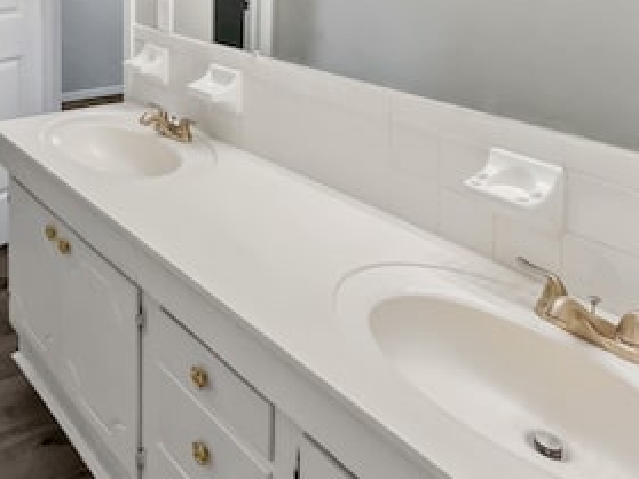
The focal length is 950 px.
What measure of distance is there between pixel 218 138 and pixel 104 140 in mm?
353

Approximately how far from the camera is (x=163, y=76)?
9.24 ft

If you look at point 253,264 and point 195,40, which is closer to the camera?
point 253,264

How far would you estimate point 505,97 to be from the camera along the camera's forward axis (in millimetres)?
1765

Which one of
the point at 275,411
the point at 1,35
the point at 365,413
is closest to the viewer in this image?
the point at 365,413

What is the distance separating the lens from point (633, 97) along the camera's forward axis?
5.11 ft

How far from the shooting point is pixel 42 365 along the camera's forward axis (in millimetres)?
2657

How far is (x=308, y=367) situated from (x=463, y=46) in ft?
2.67

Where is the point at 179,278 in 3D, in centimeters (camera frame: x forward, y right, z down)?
(164, -24, 7)

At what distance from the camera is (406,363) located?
1.52 metres

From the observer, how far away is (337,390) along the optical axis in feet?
4.06

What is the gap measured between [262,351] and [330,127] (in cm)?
86

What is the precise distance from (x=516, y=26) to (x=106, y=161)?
1.35 m

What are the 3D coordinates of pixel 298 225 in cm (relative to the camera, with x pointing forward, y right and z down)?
(189, -4, -3)

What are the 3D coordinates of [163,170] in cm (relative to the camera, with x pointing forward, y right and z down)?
(251, -42, -18)

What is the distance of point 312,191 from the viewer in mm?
2139

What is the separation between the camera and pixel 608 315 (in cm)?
158

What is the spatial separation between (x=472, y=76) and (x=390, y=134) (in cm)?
25

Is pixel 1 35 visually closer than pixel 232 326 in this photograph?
No

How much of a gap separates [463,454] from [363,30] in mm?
1179

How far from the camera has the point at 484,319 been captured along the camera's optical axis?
1.54 meters

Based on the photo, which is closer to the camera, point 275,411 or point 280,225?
point 275,411

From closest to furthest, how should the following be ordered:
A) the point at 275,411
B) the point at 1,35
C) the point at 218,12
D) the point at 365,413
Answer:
1. the point at 365,413
2. the point at 275,411
3. the point at 218,12
4. the point at 1,35
